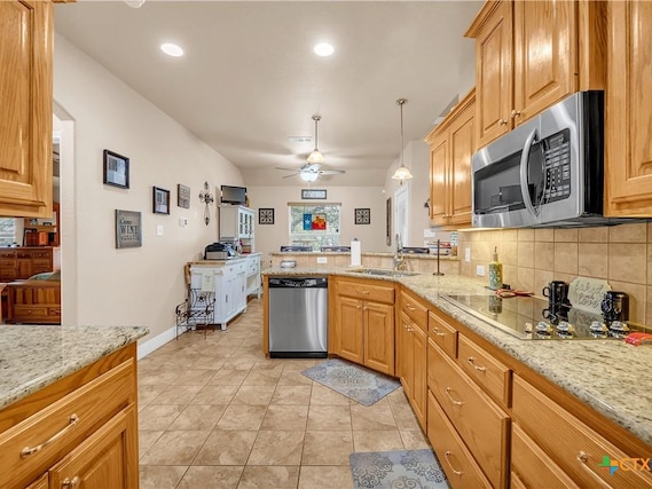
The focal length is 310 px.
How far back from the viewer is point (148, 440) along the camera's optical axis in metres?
1.90

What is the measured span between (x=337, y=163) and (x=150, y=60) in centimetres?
404

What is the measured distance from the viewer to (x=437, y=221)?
97.9 inches

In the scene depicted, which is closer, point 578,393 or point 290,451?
point 578,393

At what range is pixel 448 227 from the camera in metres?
2.34

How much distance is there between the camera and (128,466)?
1.08m

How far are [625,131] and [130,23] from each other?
9.60 ft

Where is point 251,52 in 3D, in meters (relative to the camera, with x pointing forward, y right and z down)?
(2.56, -0.62, -1.60)

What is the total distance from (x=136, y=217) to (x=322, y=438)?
2763mm

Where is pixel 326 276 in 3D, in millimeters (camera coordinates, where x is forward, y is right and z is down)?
(3088, 2, 323)

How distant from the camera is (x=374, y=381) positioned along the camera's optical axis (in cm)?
263

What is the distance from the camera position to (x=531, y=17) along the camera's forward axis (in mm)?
1294

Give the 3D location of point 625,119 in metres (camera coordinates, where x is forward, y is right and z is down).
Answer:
(0.89, 0.88, -0.37)

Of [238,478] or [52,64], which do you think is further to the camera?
[238,478]

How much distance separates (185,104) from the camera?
357 cm

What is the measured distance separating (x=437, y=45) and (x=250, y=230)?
202 inches

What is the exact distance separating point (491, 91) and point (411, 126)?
278 cm

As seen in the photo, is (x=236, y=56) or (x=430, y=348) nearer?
(x=430, y=348)

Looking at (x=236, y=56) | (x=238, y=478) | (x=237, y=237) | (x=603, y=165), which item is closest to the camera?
(x=603, y=165)

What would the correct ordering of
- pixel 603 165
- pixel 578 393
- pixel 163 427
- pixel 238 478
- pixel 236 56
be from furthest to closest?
pixel 236 56
pixel 163 427
pixel 238 478
pixel 603 165
pixel 578 393

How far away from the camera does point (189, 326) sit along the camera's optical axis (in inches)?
166

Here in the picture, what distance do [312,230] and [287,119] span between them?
3876 millimetres

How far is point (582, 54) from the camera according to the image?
3.33ft
